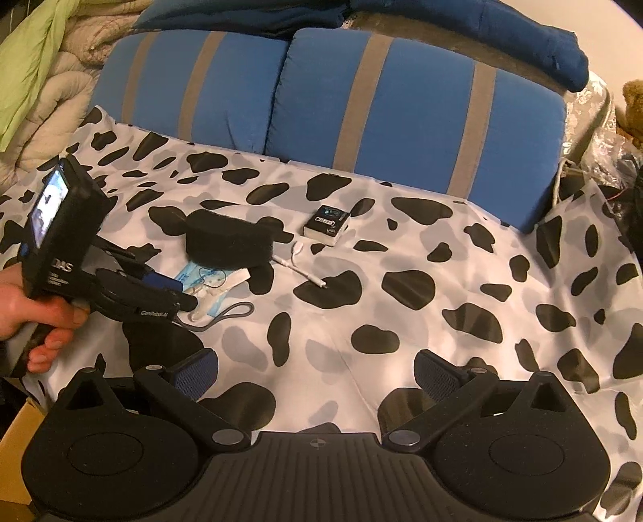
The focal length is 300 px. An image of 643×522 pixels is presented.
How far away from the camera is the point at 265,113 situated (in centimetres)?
57.0

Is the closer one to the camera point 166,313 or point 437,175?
point 166,313

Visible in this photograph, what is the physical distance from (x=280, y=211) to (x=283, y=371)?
0.971ft

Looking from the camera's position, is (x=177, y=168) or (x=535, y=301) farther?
(x=177, y=168)

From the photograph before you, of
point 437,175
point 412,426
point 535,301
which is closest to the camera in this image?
point 412,426

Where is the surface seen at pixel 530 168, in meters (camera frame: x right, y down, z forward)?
(0.390, -0.203, 0.423)

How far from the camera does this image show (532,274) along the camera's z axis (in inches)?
15.91

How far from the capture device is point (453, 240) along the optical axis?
0.43m

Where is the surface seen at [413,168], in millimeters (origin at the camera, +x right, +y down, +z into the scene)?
(176, -203, 503)

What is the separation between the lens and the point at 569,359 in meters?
0.27

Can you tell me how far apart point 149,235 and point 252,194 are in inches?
7.72

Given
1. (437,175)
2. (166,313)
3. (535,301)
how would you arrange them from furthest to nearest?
(437,175)
(535,301)
(166,313)

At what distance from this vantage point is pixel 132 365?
0.25 meters

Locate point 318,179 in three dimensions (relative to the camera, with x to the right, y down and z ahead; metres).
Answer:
(0.004, -0.191, 0.552)

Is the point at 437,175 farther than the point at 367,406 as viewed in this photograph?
Yes

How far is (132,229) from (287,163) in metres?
0.33

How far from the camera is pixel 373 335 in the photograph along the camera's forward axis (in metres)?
0.30

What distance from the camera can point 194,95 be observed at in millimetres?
550

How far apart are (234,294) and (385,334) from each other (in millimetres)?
174

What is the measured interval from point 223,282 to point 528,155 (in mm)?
548

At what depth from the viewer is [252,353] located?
28.5 centimetres

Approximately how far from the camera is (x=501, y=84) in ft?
1.27

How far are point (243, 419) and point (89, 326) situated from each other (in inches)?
8.22
